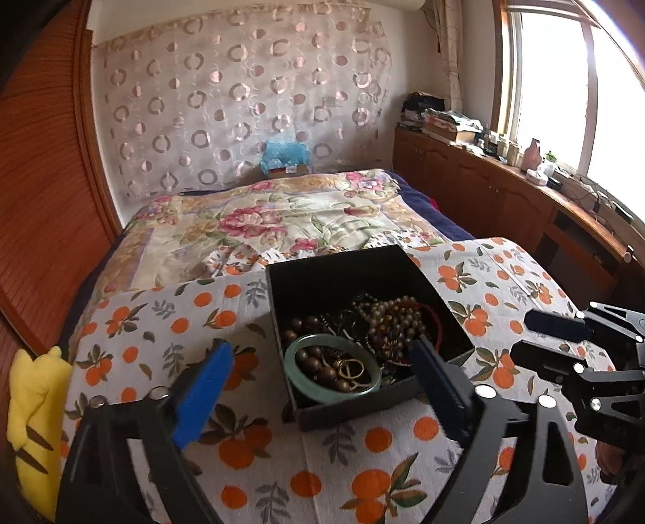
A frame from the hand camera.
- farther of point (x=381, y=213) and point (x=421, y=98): Point (x=421, y=98)
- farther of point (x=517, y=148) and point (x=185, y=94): Point (x=185, y=94)
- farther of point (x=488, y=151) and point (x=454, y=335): Point (x=488, y=151)
